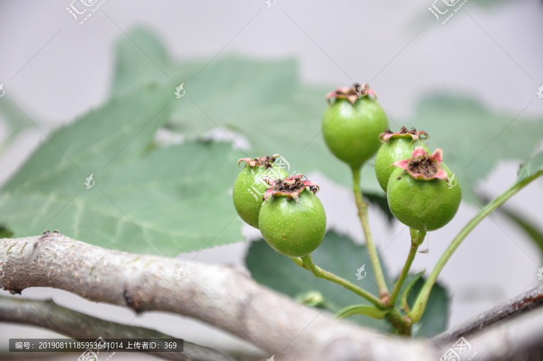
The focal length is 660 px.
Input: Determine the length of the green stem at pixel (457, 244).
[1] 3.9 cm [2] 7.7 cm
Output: 1
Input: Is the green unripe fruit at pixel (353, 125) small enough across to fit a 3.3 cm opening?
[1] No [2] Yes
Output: 2
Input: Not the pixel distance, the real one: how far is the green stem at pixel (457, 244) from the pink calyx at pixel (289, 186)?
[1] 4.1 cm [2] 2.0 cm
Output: 1
